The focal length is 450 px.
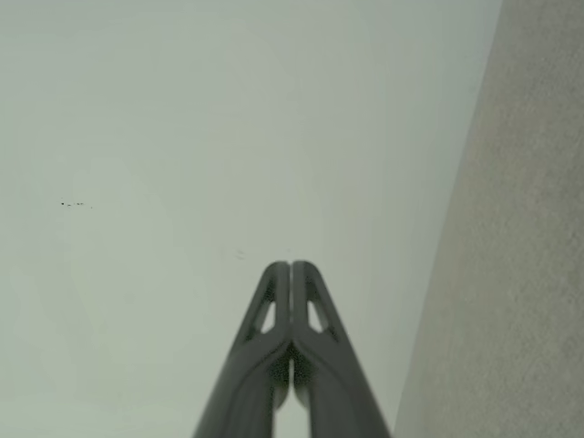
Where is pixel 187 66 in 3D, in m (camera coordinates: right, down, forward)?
(-0.128, -0.186, 0.553)

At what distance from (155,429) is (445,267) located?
2.740 feet

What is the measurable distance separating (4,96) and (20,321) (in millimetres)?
433

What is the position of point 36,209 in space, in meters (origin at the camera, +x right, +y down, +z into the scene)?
(-0.387, -0.014, 0.667)

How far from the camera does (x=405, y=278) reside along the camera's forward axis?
2.361 ft

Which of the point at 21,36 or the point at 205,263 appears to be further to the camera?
the point at 205,263

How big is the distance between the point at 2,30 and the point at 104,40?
4.88 inches

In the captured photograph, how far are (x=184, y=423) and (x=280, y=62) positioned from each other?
0.794 m

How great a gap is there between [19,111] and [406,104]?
503mm

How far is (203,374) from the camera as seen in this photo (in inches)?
34.17

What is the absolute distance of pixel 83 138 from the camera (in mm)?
606

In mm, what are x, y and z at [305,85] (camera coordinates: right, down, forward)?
(17, -164, 560)

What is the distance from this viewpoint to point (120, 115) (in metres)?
0.588

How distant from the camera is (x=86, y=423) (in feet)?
3.180

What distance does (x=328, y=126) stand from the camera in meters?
0.587

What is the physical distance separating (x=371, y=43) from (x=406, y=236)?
0.284m

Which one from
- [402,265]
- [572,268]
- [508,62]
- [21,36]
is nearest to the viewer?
[572,268]

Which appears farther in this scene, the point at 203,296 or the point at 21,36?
the point at 203,296

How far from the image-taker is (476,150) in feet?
1.196

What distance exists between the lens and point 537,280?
25.3cm

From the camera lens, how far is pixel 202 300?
76.0 centimetres

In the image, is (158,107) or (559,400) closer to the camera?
(559,400)

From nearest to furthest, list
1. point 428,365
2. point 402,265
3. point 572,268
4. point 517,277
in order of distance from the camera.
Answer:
1. point 572,268
2. point 517,277
3. point 428,365
4. point 402,265
